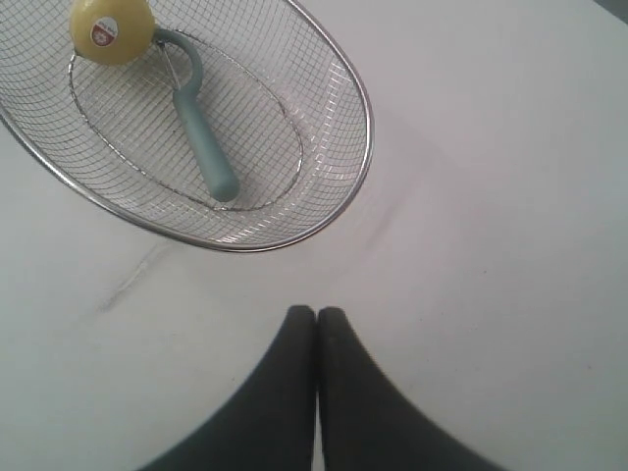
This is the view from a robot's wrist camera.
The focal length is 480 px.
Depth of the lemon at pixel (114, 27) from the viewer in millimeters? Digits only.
369

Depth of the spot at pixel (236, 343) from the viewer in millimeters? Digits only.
373

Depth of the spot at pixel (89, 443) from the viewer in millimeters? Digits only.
342

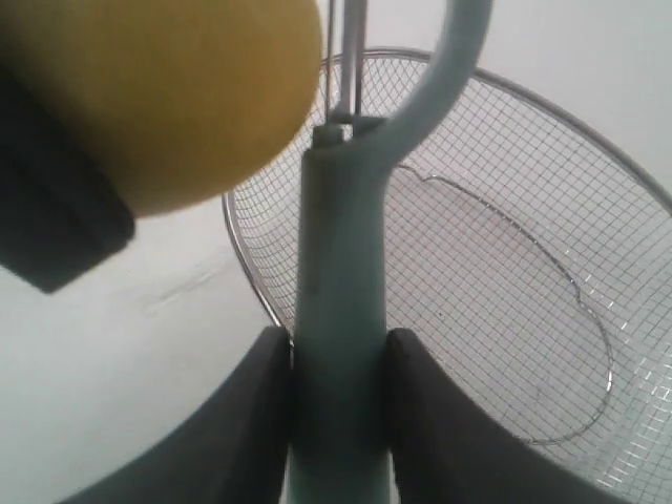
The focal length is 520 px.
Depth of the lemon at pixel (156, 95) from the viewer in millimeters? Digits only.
70

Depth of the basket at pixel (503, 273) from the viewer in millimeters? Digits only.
341

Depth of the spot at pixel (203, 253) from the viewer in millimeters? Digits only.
337

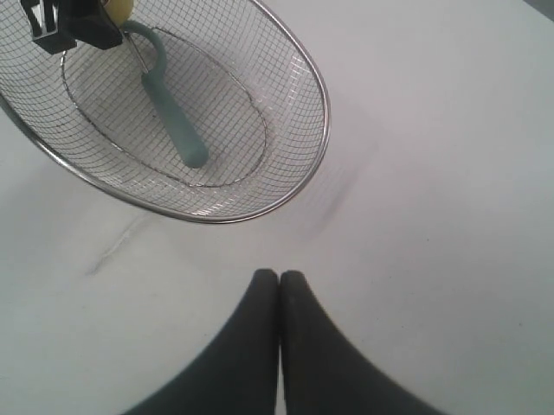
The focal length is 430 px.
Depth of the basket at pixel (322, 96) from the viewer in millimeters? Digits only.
370

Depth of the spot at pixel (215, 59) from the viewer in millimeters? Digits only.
432

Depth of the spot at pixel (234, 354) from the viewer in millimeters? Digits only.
76

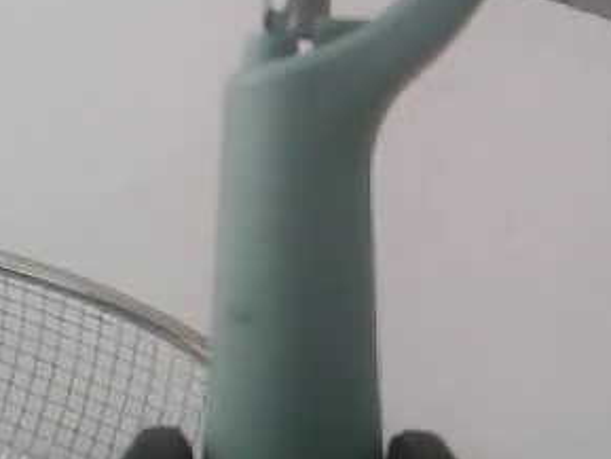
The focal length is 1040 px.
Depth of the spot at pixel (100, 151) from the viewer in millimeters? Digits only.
420

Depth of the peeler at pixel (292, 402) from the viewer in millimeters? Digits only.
102

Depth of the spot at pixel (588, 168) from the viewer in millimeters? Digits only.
430

